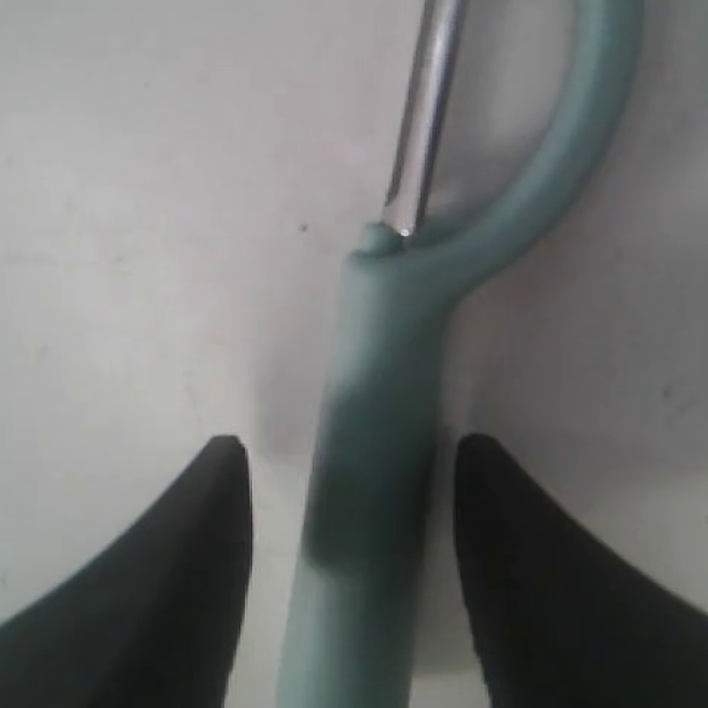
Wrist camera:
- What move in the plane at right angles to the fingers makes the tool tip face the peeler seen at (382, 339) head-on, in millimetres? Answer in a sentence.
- Relative to where the gripper currently aims, the peeler seen at (382, 339) lies 5 mm right and 32 mm up.
